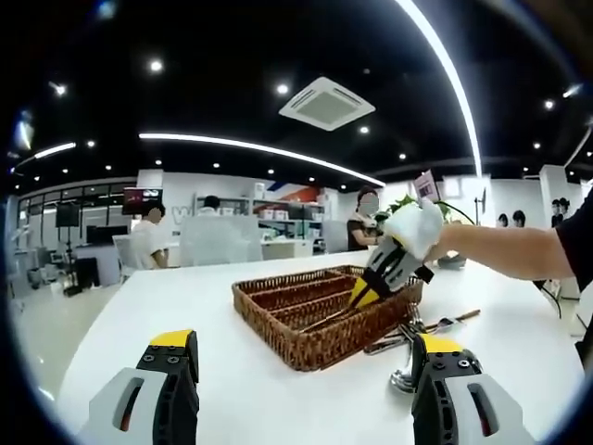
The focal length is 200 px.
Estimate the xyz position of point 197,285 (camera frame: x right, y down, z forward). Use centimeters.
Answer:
(-32.5, 13.5, 50.9)

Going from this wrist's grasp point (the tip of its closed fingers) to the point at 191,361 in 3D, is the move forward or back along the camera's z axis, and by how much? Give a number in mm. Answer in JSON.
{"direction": "back", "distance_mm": 53}

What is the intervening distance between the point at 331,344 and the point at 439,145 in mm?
4113

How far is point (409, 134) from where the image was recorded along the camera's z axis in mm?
2712

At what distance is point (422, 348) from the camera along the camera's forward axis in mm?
77

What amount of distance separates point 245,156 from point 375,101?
9.449 ft

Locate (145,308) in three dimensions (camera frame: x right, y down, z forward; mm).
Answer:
(-342, 144, 288)

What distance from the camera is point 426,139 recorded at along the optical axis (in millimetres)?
2729

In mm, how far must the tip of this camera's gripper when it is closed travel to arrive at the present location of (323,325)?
199

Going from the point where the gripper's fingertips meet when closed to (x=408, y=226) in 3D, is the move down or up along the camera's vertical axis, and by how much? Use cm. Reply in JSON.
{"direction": "up", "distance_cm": 6.9}

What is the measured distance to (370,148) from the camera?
343.6cm

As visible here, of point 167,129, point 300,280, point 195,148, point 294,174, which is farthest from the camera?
point 294,174

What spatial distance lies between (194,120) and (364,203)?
270.9 centimetres

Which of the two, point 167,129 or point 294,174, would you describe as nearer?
point 167,129

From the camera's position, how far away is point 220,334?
0.254 m

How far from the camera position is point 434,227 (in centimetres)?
23.4

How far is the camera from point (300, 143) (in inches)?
130.76

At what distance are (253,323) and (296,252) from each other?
2691 mm

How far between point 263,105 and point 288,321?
274.9 cm

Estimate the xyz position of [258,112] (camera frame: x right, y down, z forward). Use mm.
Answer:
(-691, -1805, 2291)

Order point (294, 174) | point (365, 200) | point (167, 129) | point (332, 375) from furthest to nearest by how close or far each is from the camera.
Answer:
1. point (294, 174)
2. point (167, 129)
3. point (365, 200)
4. point (332, 375)

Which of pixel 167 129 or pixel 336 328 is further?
pixel 167 129

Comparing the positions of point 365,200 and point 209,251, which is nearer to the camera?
point 209,251

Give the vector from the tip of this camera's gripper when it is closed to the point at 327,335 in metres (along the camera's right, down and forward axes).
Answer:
(0.025, 0.053, 0.071)

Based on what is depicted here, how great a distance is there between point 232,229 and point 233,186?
3.713m

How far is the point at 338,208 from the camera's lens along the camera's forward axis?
5.535 meters

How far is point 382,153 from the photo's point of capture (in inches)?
140.73
